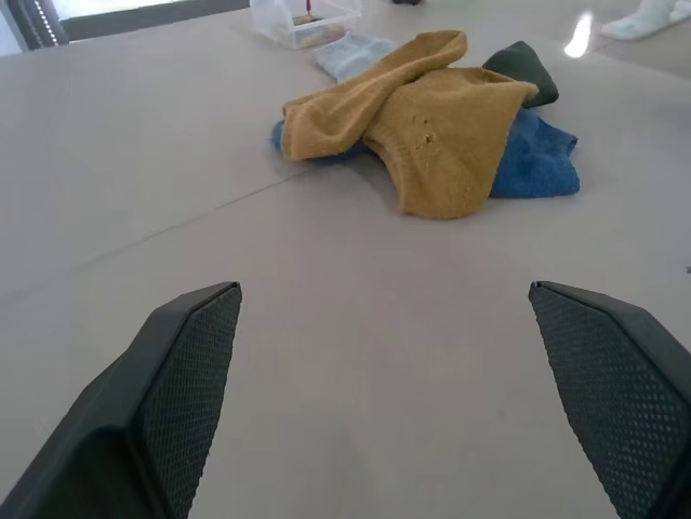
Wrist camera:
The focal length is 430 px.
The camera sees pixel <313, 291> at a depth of 8.4 inches.
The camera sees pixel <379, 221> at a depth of 9.9 inches.
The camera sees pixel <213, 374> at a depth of 3.3 inches.
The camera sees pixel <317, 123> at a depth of 11.3 inches.
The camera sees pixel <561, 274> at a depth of 8.5 inches.
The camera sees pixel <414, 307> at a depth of 8.0 inches.
